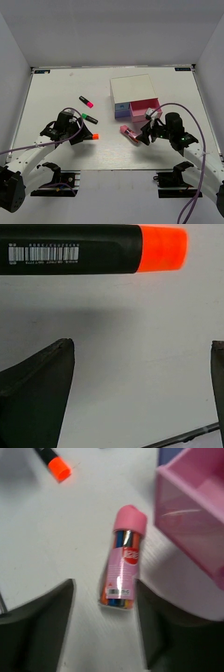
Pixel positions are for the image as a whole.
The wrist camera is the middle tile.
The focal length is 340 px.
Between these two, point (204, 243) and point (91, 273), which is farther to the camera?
point (204, 243)

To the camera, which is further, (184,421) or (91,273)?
(184,421)

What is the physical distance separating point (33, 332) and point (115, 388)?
0.265 ft

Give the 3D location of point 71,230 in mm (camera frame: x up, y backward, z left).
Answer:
(51, -162, 19)

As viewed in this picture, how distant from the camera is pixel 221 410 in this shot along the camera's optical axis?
12.3cm

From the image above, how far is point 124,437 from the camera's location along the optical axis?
0.920ft

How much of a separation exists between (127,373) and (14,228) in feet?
0.427

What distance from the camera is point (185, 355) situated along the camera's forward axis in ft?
0.870

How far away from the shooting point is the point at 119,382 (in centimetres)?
24.6

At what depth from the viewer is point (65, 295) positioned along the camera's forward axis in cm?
19.0

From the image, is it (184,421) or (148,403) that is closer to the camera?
(148,403)

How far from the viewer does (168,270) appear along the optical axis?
0.200m

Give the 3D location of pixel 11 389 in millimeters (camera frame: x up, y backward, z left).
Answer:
(-14, -93, 26)

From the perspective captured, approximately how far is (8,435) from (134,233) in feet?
0.398

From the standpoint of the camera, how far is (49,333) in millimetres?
198

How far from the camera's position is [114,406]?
256 millimetres

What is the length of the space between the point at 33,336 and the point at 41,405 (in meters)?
0.087
